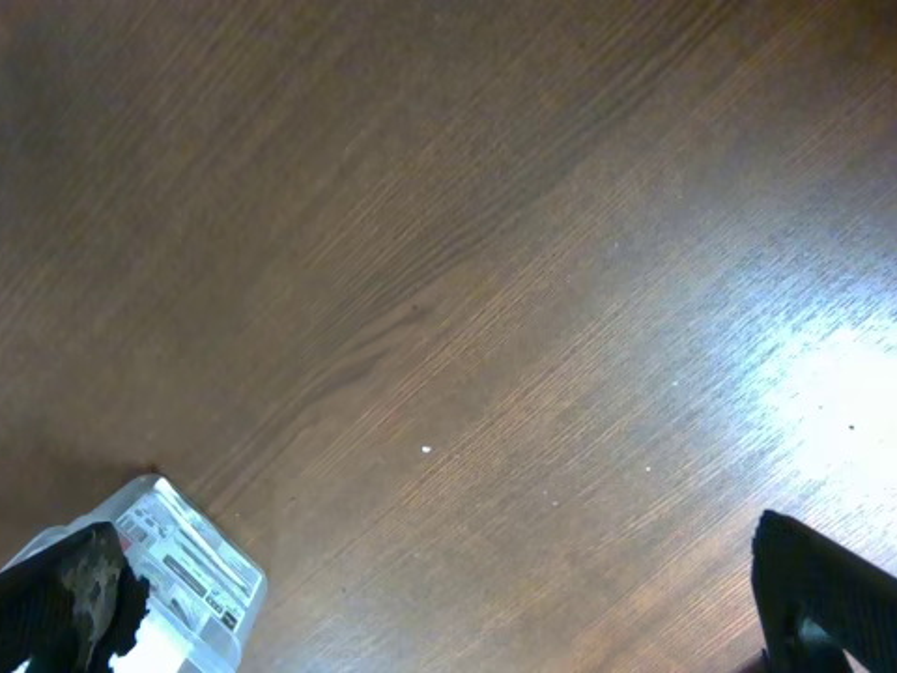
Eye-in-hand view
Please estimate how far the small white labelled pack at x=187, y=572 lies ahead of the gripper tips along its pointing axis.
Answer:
approx. 0.188m
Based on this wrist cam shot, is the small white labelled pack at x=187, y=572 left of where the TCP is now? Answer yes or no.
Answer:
yes
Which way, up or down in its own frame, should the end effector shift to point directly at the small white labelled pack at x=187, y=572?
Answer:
down
